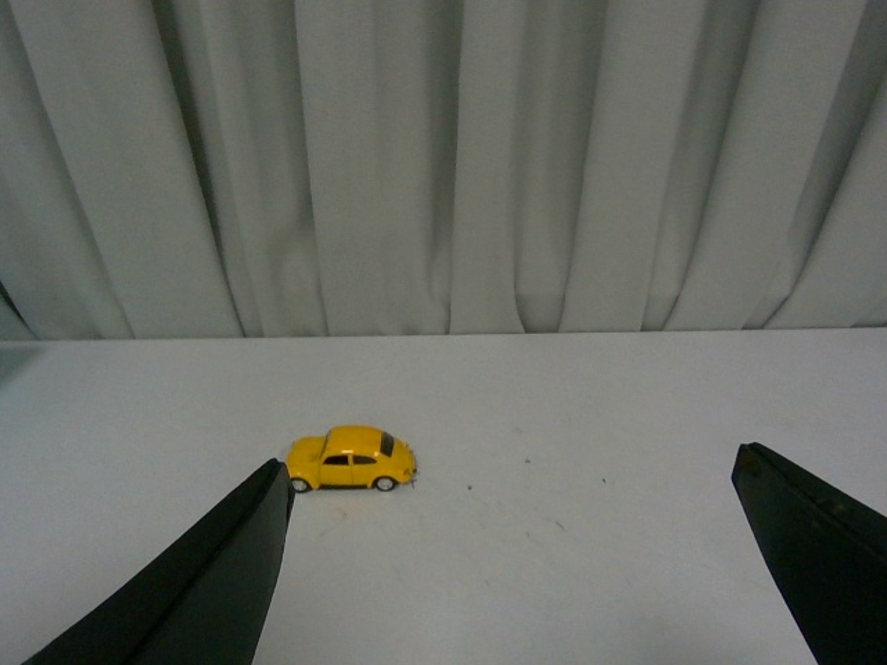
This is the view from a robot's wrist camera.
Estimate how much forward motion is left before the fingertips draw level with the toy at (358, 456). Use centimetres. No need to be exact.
23 centimetres
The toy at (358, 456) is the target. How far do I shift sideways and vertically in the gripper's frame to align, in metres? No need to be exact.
0.07 metres to the left, 0.21 metres down
